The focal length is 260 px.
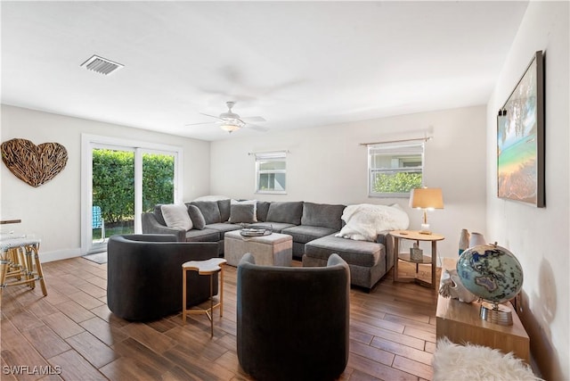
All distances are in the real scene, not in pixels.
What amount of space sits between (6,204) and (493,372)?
18.3 ft

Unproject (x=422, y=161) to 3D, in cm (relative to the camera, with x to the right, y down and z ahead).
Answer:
(215, -46, 406)

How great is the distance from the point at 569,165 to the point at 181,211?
4.36 metres

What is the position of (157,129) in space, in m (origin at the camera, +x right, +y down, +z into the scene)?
(-2.62, -1.24, 5.32)

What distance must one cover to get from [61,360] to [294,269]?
1804 mm

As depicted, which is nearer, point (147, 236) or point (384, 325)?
point (384, 325)

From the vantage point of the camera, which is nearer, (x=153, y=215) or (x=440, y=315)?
(x=440, y=315)

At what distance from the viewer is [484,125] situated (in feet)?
11.9

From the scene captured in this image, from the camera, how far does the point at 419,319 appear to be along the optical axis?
94.2 inches

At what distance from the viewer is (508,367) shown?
117cm

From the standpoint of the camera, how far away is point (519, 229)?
73.5 inches

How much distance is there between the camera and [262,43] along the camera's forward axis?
2.10m

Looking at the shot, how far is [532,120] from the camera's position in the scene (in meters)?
1.46

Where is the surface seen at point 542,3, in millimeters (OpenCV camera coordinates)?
(1447, -1050, 1458)

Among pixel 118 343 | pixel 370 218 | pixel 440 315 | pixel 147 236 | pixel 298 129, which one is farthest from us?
pixel 298 129

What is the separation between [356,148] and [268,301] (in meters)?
3.68

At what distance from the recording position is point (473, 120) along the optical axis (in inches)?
146

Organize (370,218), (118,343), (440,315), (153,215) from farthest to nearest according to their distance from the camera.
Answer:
(153,215) > (370,218) > (118,343) > (440,315)

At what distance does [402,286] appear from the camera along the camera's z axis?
10.4 feet

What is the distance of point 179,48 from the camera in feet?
7.18

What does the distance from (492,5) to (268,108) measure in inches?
106

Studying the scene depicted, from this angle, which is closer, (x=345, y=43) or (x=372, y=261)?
(x=345, y=43)

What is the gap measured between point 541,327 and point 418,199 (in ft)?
6.60
